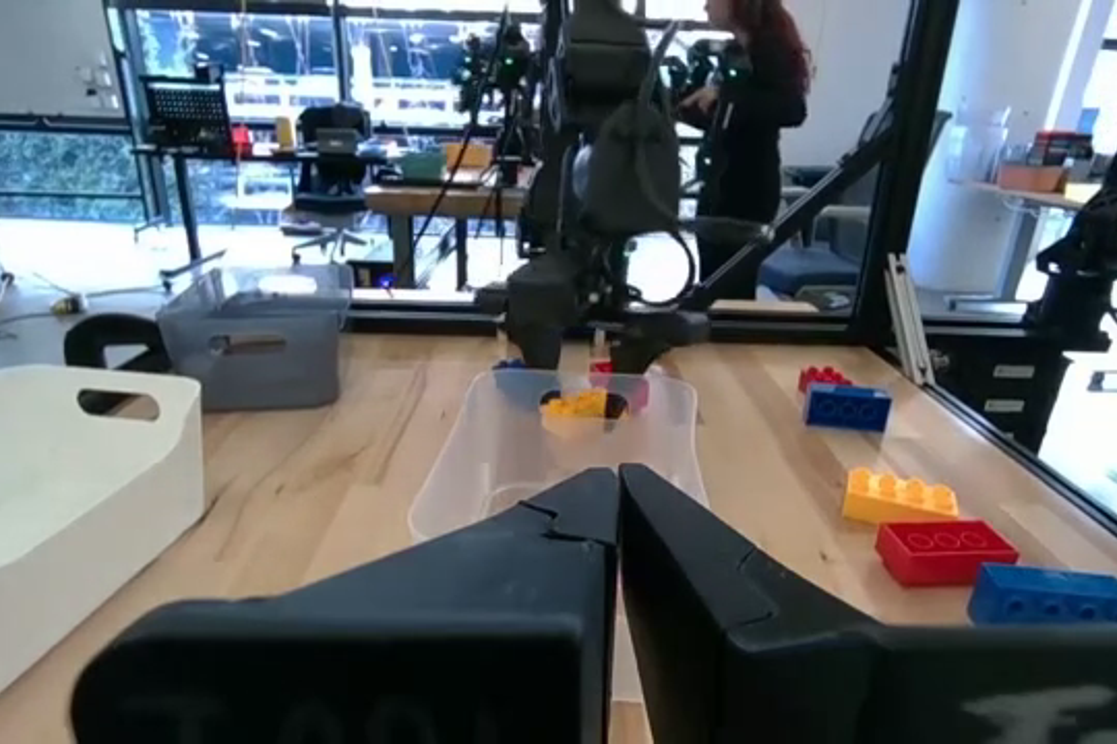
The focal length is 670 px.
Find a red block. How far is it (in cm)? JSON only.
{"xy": [933, 554], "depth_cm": 37.3}
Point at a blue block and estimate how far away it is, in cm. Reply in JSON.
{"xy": [1022, 596], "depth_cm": 33.3}
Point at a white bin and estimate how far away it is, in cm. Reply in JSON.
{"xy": [42, 494], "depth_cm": 41.4}
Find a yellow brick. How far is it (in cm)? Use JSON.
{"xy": [884, 497], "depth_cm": 43.2}
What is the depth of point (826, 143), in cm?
378.9
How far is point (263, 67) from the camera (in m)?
3.929
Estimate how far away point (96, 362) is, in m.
0.633
